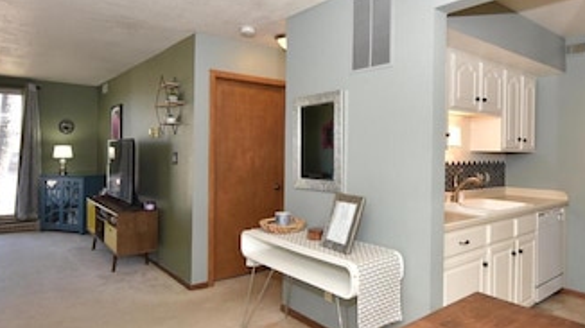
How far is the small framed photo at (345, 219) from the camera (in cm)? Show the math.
Endpoints: (351, 195), (335, 250)
Real size ≈ 35.7 cm
Size in the image = √((351 - 335)² + (250 - 195)²) = 57 px
Focal length ≈ 400 px
Depth = focal length × real size / size in the image = 400 × 35.7 / 57 = 250.5 cm
